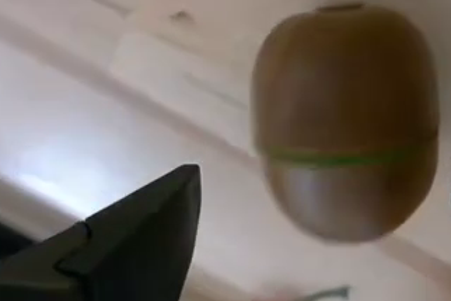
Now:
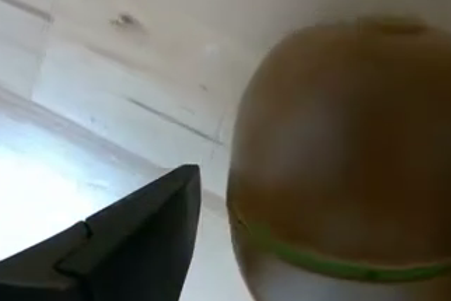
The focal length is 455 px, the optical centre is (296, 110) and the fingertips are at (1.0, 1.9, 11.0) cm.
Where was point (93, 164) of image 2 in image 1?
[158, 128]
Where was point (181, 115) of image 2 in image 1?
[219, 86]
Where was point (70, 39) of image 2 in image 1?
[141, 28]
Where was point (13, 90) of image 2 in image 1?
[97, 67]
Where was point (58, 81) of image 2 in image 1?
[131, 60]
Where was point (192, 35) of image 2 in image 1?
[228, 26]
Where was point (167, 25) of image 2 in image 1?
[211, 19]
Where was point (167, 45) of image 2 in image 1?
[210, 33]
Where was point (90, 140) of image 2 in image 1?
[155, 109]
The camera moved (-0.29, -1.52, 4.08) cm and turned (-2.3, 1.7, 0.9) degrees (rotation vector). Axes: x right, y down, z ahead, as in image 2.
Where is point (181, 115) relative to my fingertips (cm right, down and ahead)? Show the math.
Same point in image 1: (219, 86)
Lens distortion: small
Corrected for the turn = (219, 86) rotated by (2.3, -1.7, -0.9) degrees = (204, 69)
Shift in y = 69 - 115 = -46 px
Pixels from centre = 69 - 110 = -41 px
Depth = (focal length * move down - pixels from centre * move ahead) / shift = (455 * (-1.52) - (-41) * 4.08) / (-46) = (-691.6 - (-167.28)) / (-46) = -524.32 / (-46) = 11.4 cm
Right of the camera = (x - centre x) * depth / focal length = (181 - 296) * 11.4 / 455 = -2.9 cm
Down from the camera = (y - centre y) * depth / focal length = (115 - 110) * 11.4 / 455 = 0.1 cm
Offset = (right, down, depth) - fingertips = (-2.9, 0.1, 11.4) - (1.0, 1.9, 11.0) = (-3.9, -1.8, 0.4) cm
Is that point where the fingertips would close? maybe
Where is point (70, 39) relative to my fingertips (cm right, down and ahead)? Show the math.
Same point in image 1: (141, 28)
Lens distortion: small
Corrected for the turn = (141, 28) rotated by (2.3, -1.7, -0.9) degrees = (123, 11)
Shift in x = 123 - 70 = 53 px
Pixels from centre = 123 - 296 = -173 px
Depth = (focal length * move right - pixels from centre * move ahead) / shift = (455 * (-0.29) - (-173) * 4.08) / 53 = (-131.95 - (-705.84)) / 53 = 573.89 / 53 = 10.8 cm
Right of the camera = (x - centre x) * depth / focal length = (70 - 296) * 10.8 / 455 = -5.4 cm
Down from the camera = (y - centre y) * depth / focal length = (39 - 110) * 10.8 / 455 = -1.7 cm
Offset = (right, down, depth) - fingertips = (-5.4, -1.7, 10.8) - (1.0, 1.9, 11.0) = (-6.4, -3.6, -0.2) cm
Is that point where the fingertips would close? no
